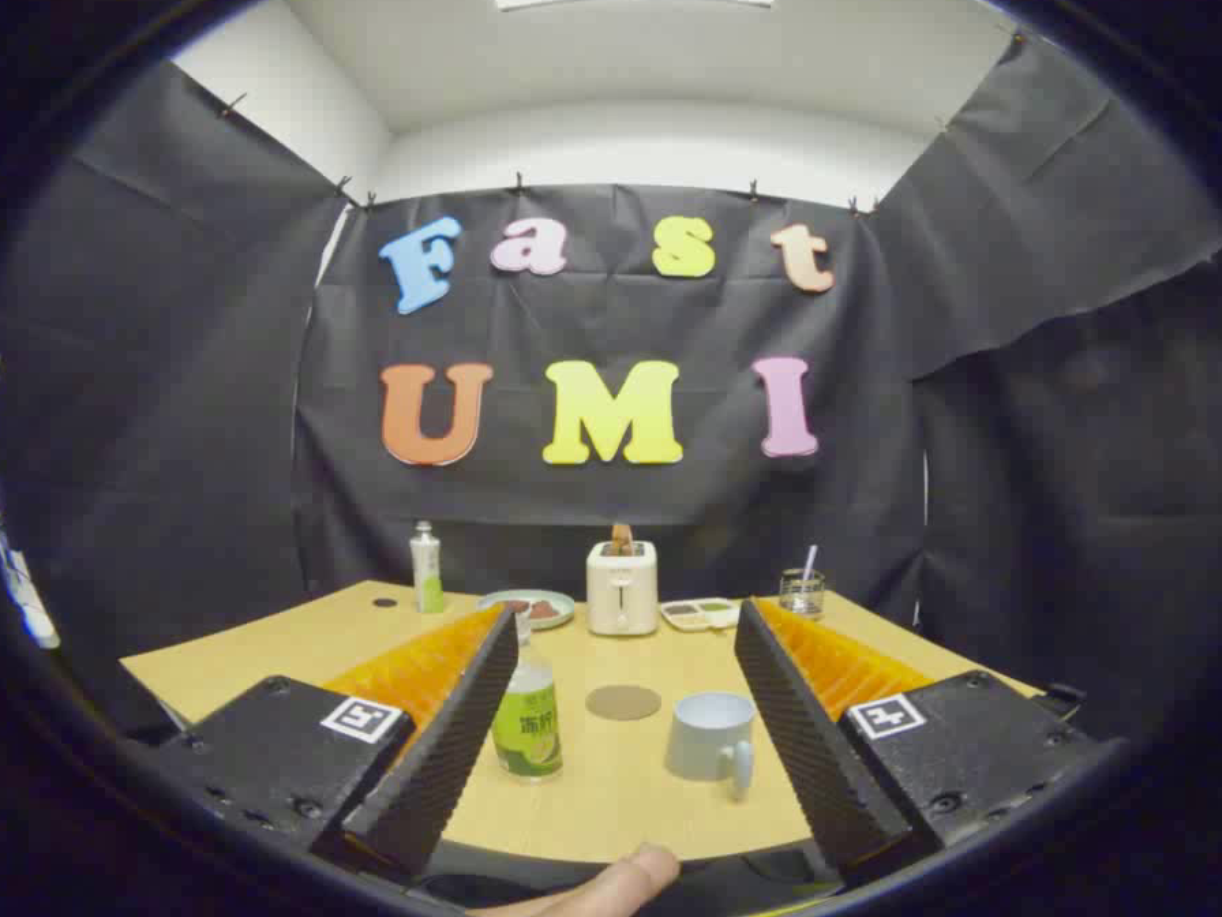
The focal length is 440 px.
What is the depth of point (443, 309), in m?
1.096
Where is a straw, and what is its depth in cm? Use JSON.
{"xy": [810, 558], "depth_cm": 81.5}
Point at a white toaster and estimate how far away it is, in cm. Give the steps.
Position in the image: (621, 587)
Edges: (586, 589), (656, 587)
Size in pixels = sqrt((656 - 586)^2 + (589 - 587)^2) = 70 px
Physical size: about 11.8 cm
Depth = focal length * physical size / size in pixels = 440 * 11.8 / 70 = 74.2 cm
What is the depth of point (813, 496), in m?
1.052
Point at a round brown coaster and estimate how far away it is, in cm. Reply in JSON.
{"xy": [622, 702], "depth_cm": 44.7}
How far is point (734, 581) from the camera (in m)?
1.004
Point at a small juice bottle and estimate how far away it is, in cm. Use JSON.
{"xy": [528, 718], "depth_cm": 27.0}
